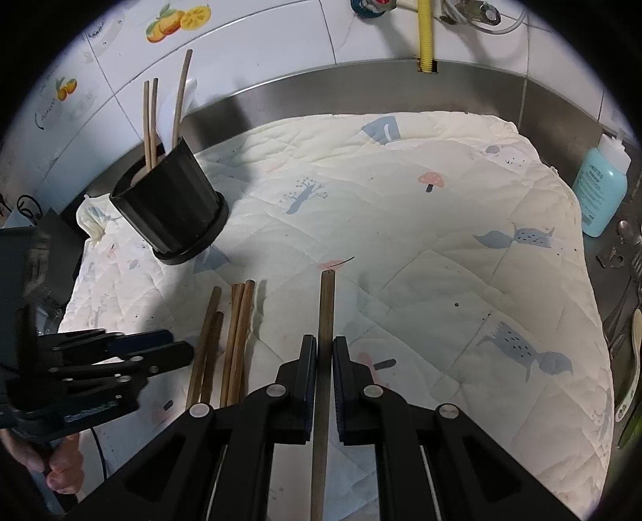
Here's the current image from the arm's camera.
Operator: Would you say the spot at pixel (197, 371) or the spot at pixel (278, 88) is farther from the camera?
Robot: the spot at pixel (278, 88)
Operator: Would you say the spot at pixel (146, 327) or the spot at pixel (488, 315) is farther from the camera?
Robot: the spot at pixel (146, 327)
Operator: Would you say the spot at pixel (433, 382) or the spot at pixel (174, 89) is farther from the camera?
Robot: the spot at pixel (174, 89)
